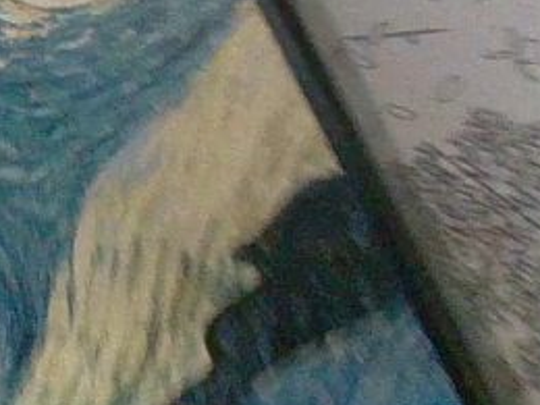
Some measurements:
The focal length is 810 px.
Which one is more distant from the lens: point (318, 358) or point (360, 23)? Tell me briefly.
Probably point (360, 23).

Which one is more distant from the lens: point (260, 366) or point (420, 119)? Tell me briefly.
Probably point (420, 119).

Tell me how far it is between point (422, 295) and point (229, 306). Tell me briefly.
2.7 centimeters or so.

